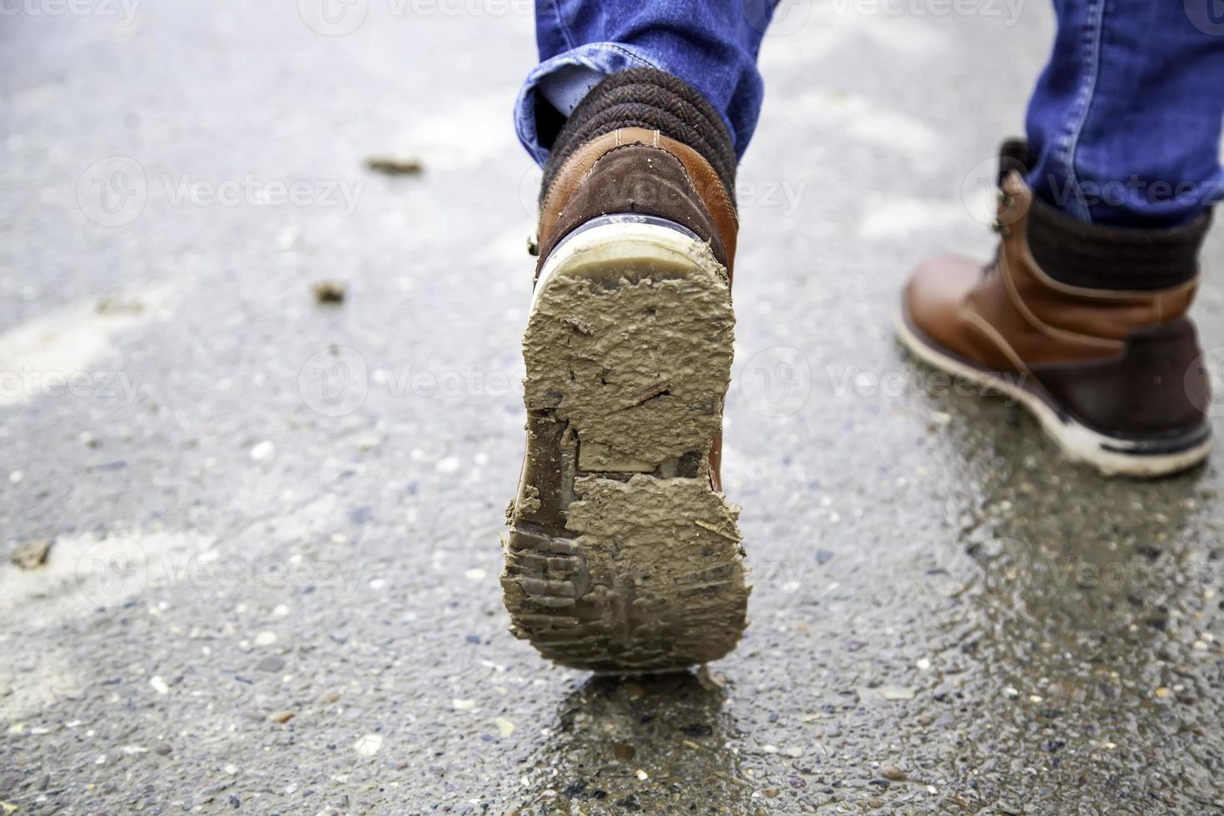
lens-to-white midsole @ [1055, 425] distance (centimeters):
100.8
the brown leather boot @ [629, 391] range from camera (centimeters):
70.9
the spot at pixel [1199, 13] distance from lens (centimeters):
90.0
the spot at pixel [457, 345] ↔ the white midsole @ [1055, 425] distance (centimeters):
37.7
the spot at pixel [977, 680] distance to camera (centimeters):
83.3
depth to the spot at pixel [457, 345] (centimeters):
109.4
